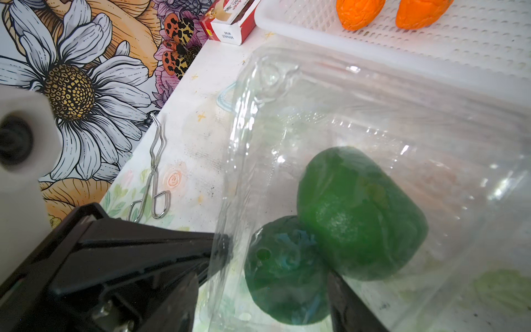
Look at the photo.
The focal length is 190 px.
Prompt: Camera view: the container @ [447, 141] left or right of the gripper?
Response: Going by the photo, right.

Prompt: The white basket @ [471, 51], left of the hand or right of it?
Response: Pretty sure it's right.

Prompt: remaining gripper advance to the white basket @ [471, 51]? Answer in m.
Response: Estimated 0.193 meters.

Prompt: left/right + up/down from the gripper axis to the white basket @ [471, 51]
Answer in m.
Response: Move 0.244 meters to the right and 0.109 meters up.

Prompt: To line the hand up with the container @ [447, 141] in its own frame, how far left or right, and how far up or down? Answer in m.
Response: The sideways and vertical offset from the gripper's axis to the container @ [447, 141] is 0.197 meters to the right and 0.028 meters up.

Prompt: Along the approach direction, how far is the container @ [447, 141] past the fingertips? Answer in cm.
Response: Estimated 13.0 centimeters.

